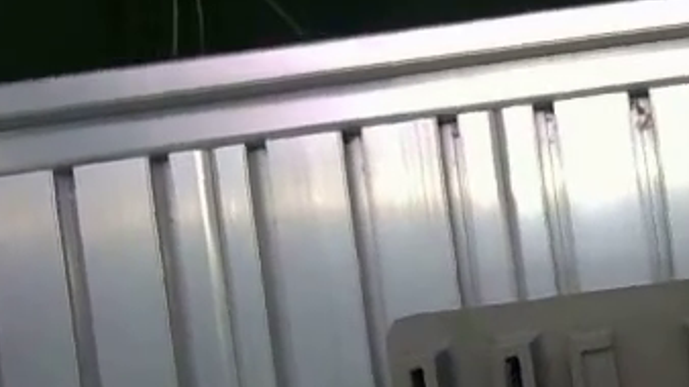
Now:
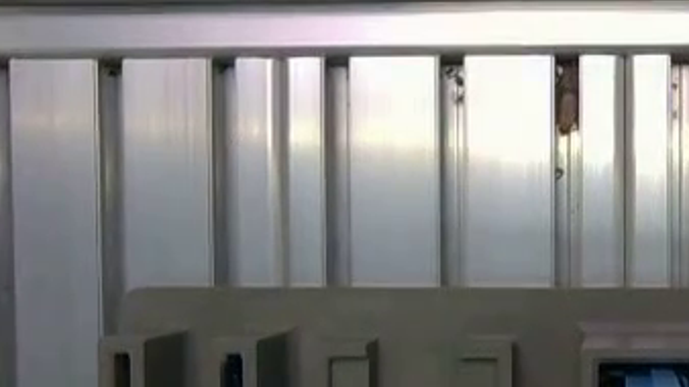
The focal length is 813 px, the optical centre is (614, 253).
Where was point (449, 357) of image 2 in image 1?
[676, 339]
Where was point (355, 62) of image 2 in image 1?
[558, 105]
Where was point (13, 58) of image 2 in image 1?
[268, 138]
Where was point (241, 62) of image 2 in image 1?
[462, 117]
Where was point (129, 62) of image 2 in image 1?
[368, 129]
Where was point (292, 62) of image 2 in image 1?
[505, 112]
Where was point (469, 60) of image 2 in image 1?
[653, 92]
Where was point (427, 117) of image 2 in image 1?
[625, 143]
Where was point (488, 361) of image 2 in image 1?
out of view
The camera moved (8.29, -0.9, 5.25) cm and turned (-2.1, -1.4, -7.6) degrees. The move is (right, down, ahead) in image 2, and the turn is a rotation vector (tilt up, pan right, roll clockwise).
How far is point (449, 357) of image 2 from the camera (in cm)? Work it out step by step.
Match in image 1: (676, 339)
Lens distortion: small
Corrected for the turn = (676, 339) rotated by (2.1, 1.4, 7.6) degrees = (686, 318)
Parallax in x = 686 - 449 = 237 px
Pixels from centre = 686 - 614 = 72 px
Depth = (focal length * move right - pixels from centre * move ahead) / parallax = (813 * 8.29 - 72 * 5.25) / 237 = (6739.77 - 378) / 237 = 6361.77 / 237 = 26.8 cm
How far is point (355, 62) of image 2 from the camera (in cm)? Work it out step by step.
Match in image 1: (558, 105)
Lens distortion: small
Corrected for the turn = (558, 105) rotated by (2.1, 1.4, 7.6) degrees = (600, 69)
Parallax in x = 600 - 355 = 245 px
Pixels from centre = 600 - 614 = -14 px
Depth = (focal length * move right - pixels from centre * move ahead) / parallax = (813 * 8.29 - (-14) * 5.25) / 245 = (6739.77 - (-73.5)) / 245 = 6813.27 / 245 = 27.8 cm
